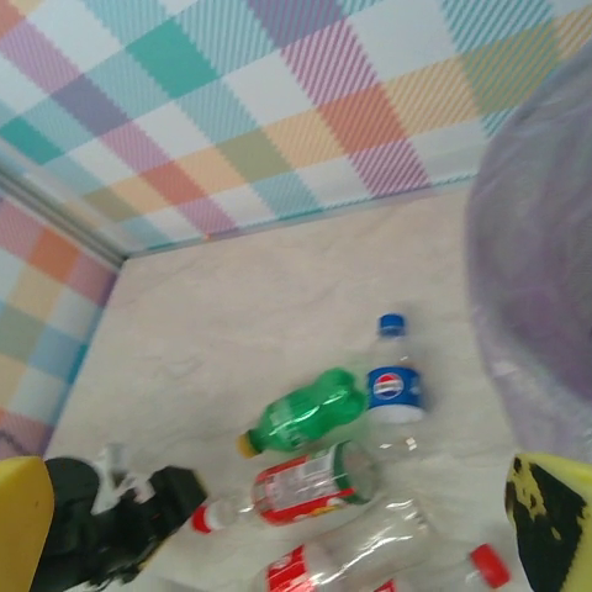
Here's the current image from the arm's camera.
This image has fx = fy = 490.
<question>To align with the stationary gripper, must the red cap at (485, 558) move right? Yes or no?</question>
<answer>No.</answer>
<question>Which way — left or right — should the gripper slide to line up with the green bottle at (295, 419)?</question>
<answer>Right.</answer>
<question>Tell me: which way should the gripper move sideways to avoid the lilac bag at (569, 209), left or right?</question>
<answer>Left.</answer>
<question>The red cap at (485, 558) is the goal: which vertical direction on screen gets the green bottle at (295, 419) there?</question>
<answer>Down.</answer>
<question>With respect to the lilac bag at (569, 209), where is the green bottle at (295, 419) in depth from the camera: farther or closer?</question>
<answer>Farther.</answer>
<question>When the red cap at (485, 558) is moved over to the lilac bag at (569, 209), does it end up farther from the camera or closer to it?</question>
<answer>Closer.</answer>
